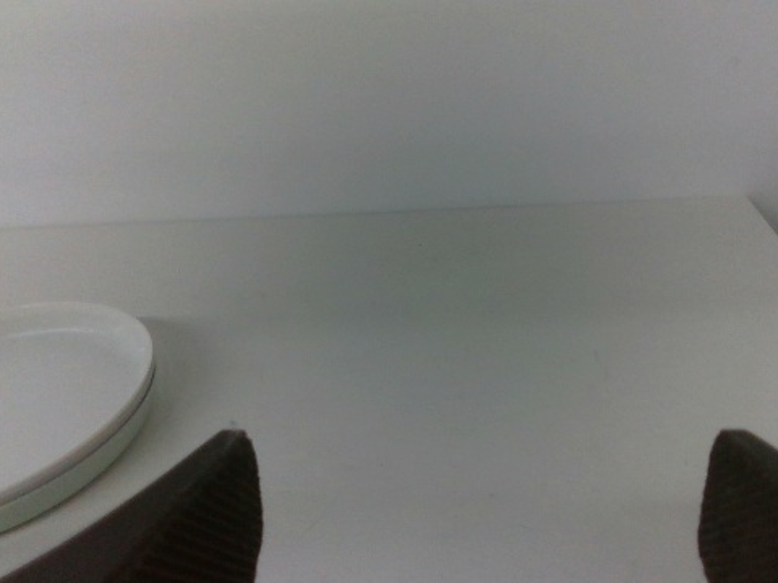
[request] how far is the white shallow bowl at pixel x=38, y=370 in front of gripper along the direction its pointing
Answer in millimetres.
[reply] 301 mm
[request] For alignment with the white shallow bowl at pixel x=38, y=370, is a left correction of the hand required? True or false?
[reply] true
